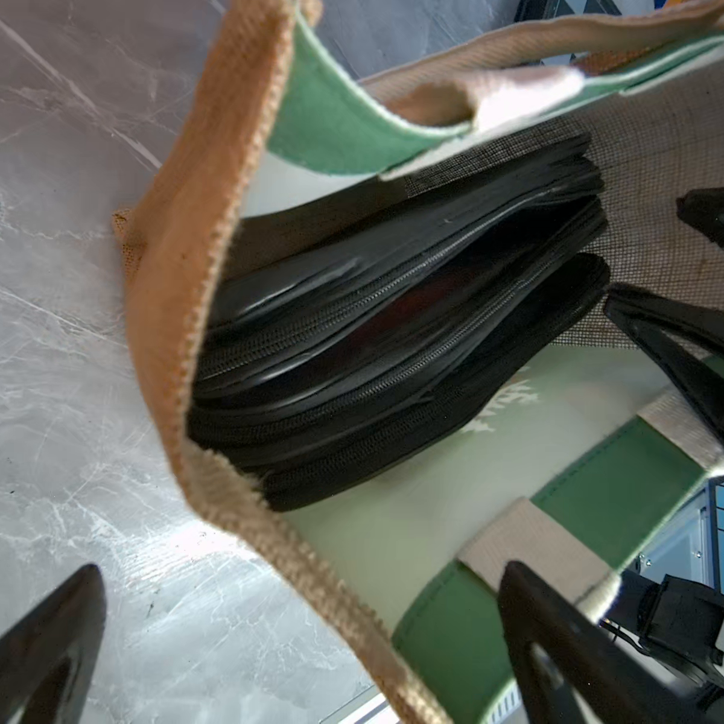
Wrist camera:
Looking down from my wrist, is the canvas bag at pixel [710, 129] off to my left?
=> no
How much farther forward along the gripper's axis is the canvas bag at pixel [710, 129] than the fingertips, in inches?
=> 6.7in forward.
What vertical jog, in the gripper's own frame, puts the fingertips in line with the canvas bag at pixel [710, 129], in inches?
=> 3.6in up.
